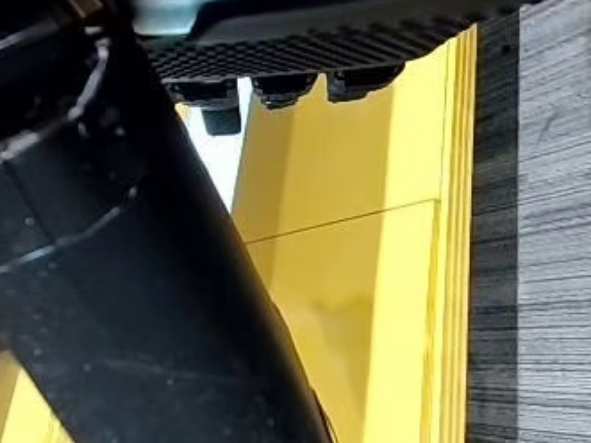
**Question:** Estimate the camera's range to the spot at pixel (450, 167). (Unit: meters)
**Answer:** Roughly 0.654 m

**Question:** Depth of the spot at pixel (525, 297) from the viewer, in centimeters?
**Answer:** Roughly 73.4 cm

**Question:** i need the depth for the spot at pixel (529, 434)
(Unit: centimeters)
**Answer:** Roughly 68.2 cm

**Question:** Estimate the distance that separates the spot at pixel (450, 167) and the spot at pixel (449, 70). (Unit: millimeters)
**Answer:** Roughly 129 mm

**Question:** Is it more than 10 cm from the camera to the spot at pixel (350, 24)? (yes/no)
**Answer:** No

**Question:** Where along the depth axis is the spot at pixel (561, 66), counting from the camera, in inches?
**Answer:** Roughly 31.1 in

